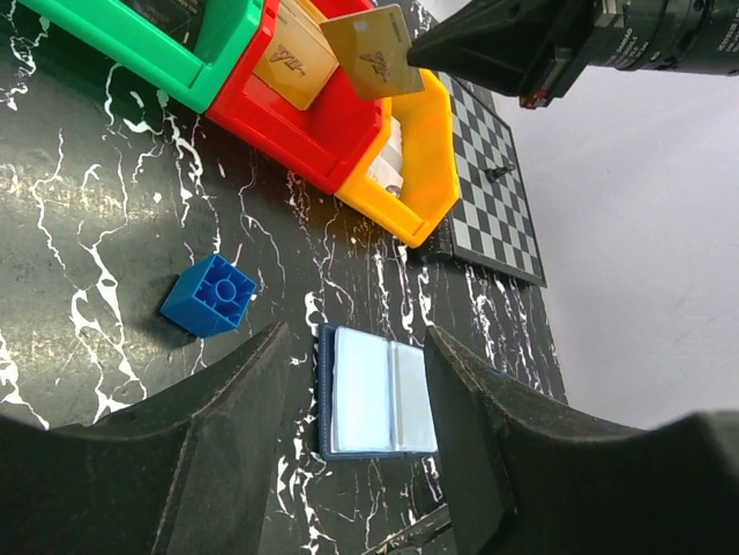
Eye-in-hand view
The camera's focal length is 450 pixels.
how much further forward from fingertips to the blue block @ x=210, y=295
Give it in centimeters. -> 7.4 cm
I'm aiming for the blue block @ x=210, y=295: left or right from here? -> left
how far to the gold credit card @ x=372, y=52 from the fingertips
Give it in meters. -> 0.241 m
